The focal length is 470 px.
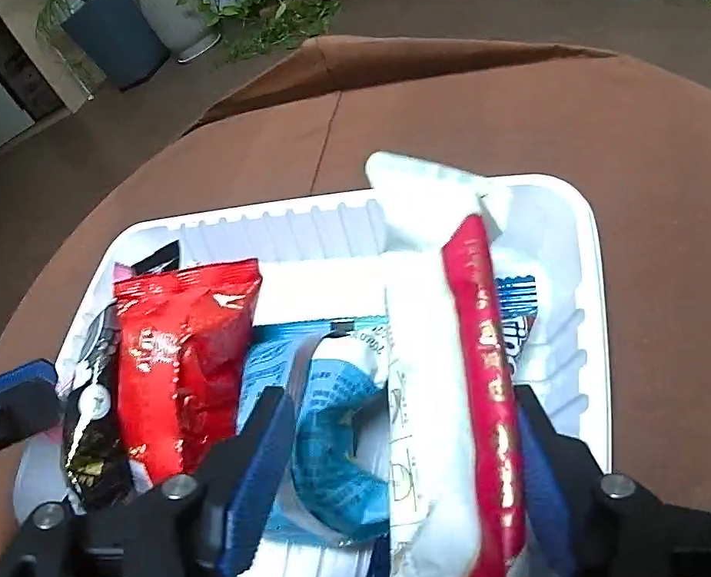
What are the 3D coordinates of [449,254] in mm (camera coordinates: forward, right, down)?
(122, 25, -9)

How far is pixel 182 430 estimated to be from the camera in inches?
6.18

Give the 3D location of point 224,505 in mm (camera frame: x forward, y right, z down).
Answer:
(74, -24, 38)

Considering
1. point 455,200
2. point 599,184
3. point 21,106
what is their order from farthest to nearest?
point 21,106, point 599,184, point 455,200

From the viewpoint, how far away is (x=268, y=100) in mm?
350

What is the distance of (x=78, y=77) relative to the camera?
2.264 meters

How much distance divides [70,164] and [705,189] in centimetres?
236.5

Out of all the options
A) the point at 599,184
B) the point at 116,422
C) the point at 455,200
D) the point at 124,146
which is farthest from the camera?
the point at 124,146

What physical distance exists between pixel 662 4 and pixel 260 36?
145.2cm

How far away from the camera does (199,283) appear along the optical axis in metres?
0.180

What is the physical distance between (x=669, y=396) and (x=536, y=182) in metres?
0.098

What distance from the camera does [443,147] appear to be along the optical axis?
0.835 ft

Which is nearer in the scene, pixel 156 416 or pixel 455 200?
pixel 455 200

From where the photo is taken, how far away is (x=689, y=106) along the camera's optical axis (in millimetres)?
204

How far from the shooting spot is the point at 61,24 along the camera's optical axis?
5.704 feet

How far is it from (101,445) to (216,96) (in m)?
1.638

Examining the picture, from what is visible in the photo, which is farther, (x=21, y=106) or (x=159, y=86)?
(x=21, y=106)

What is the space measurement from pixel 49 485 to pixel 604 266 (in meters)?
0.292

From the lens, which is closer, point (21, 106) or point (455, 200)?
point (455, 200)

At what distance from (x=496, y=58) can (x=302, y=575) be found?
1.015 ft

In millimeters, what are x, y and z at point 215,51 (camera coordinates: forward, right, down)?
(1871, -651, -1059)

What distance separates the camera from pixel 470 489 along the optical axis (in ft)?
0.320

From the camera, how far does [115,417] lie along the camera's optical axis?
6.74 inches
